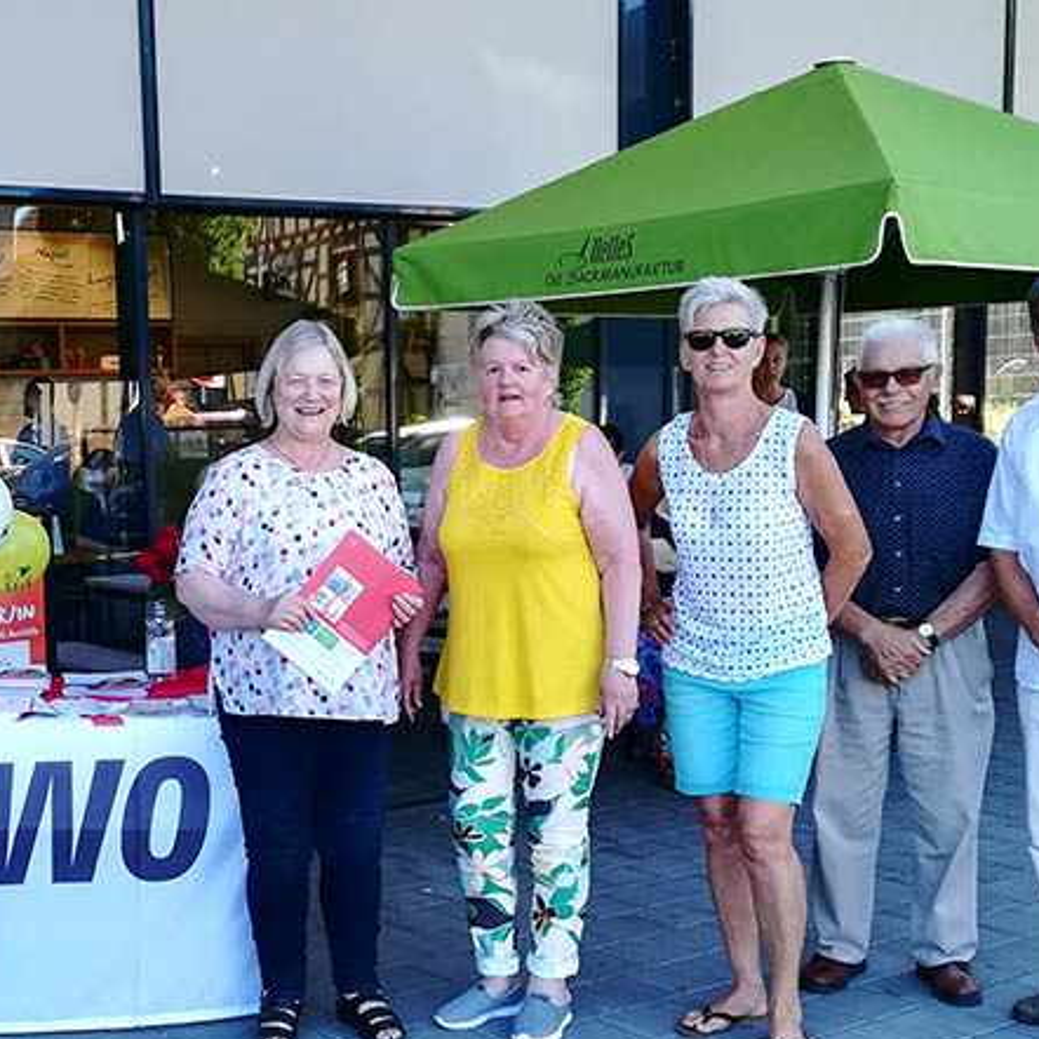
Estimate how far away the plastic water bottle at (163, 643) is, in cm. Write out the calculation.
Endpoints: (160, 600), (160, 677)
Real size ~ 23.4 cm
Apparent size = 677 - 600 = 77 px
Focal length ~ 1530 px
Distance = focal length * real size / apparent size = 1530 * 23.4 / 77 = 465.0 cm
